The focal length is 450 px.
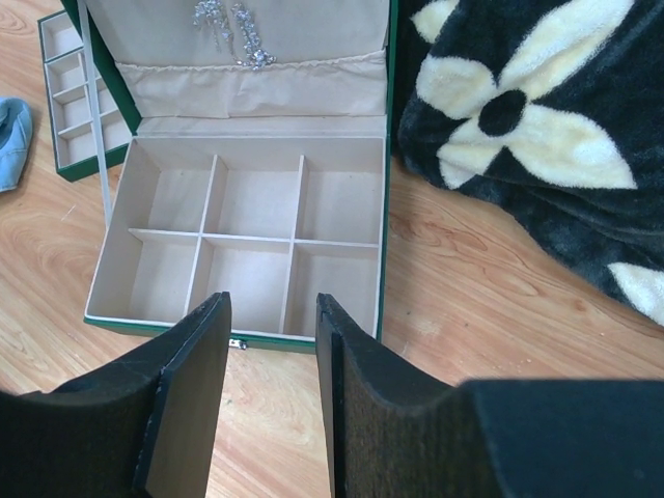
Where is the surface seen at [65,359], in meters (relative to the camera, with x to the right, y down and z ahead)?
(-0.247, 0.103, 0.391)

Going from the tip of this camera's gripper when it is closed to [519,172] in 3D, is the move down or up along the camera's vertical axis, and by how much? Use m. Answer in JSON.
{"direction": "up", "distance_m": 0.067}

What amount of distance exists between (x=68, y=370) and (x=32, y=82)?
0.347 metres

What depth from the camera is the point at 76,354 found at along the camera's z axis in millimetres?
392

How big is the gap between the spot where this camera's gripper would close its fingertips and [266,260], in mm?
248

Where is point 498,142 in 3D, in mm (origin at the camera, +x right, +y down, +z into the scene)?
(105, -68, 294)

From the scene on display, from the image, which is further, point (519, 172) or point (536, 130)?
point (519, 172)

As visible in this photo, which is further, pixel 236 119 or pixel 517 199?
pixel 236 119

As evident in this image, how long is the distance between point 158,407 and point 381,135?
321mm

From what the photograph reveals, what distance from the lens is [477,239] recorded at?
39.0 centimetres

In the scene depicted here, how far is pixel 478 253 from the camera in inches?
15.21

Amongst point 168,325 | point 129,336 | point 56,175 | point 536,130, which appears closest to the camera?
point 536,130

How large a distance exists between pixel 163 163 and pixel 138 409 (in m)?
0.393

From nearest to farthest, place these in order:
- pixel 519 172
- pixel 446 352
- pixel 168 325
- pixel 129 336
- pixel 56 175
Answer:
pixel 519 172
pixel 168 325
pixel 446 352
pixel 129 336
pixel 56 175

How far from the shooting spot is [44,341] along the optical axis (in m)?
0.398

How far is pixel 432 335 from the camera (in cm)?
37.1

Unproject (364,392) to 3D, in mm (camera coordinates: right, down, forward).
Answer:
(5, 22, 70)

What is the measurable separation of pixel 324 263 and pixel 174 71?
19.9 centimetres

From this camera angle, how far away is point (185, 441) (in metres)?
0.085

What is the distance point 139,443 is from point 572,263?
32.1cm

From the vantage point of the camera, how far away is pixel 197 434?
0.097 m

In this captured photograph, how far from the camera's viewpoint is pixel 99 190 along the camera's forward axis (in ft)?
1.445

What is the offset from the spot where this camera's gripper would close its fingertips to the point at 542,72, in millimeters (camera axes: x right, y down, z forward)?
(137, -117, 110)

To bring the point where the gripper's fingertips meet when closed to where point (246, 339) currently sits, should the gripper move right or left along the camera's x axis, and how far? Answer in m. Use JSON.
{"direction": "left", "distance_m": 0.044}

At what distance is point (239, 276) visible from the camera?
0.391 m
